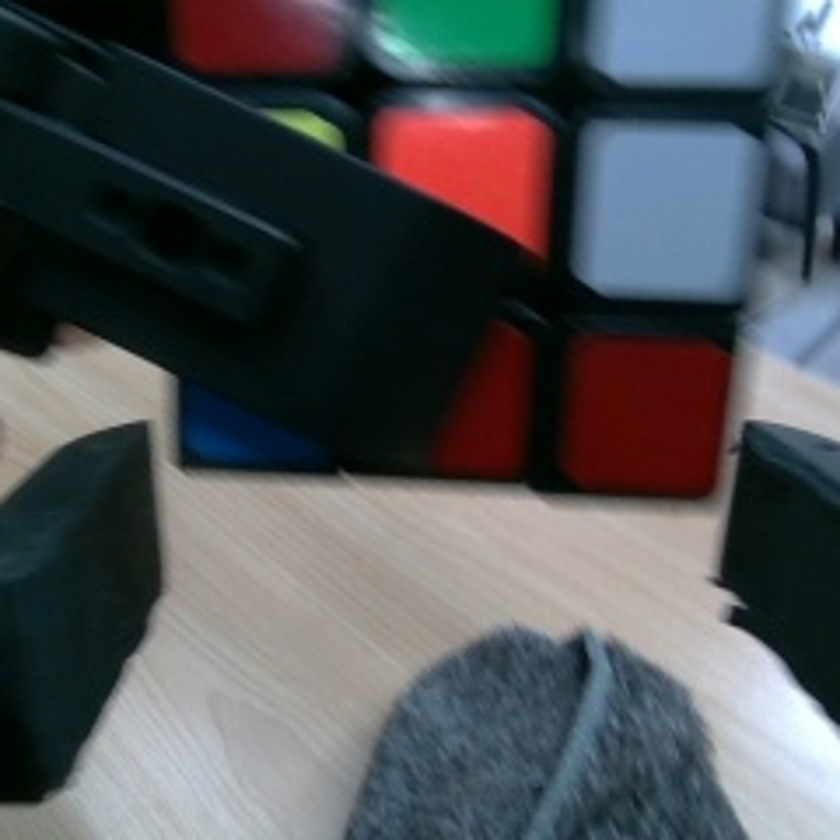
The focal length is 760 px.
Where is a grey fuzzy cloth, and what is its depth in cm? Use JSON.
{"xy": [544, 743], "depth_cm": 17.0}
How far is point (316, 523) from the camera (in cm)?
30.3
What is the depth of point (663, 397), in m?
0.060
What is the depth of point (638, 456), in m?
0.062
